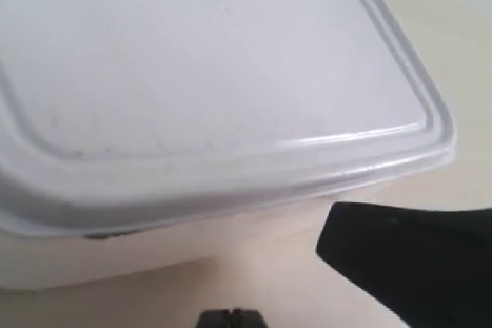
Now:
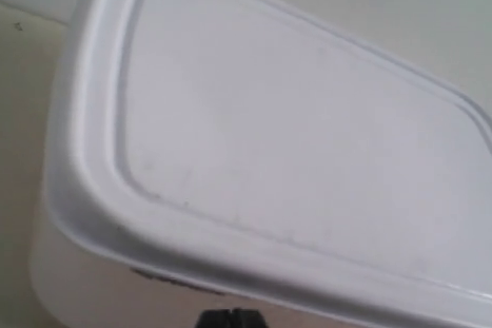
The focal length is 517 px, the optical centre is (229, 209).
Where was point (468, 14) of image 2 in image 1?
out of view
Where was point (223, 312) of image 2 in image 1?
on the gripper
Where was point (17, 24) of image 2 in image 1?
out of view
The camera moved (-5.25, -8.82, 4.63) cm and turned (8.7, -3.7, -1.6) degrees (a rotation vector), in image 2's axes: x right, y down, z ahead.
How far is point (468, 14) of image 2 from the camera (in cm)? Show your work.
In image 1: out of view, so can't triangulate
Depth by eye ≈ 25.1 cm
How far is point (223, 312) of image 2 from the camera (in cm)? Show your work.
In image 1: it moves with the camera, so can't triangulate
Depth by eye ≈ 11.2 cm
